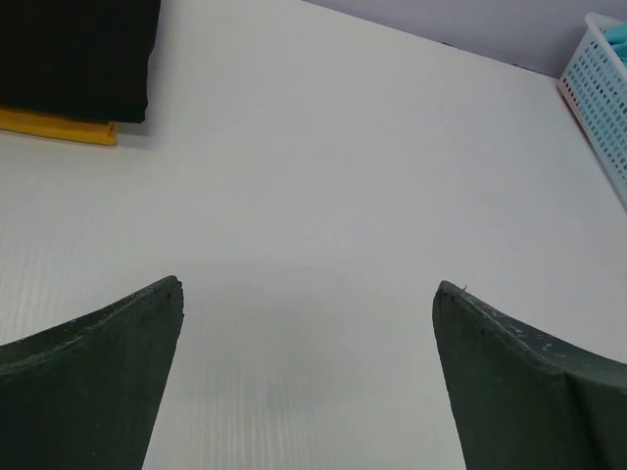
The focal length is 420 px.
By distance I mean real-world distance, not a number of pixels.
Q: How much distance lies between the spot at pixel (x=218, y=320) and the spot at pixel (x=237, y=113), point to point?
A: 21.0cm
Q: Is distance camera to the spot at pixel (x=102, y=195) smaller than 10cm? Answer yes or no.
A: no
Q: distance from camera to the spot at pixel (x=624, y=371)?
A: 7.2cm
